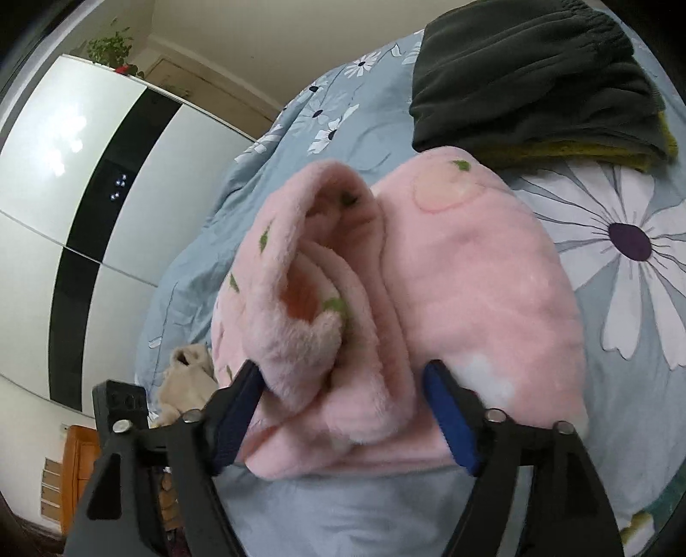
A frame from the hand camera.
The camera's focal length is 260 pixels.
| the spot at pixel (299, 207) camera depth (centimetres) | 10.5 |
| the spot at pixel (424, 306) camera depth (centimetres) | 11.6 |
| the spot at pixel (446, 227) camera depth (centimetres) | 11.4 |
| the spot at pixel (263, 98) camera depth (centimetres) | 237.4 |
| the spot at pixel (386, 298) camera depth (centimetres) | 12.4 |
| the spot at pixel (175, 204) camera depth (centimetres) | 120.2 |
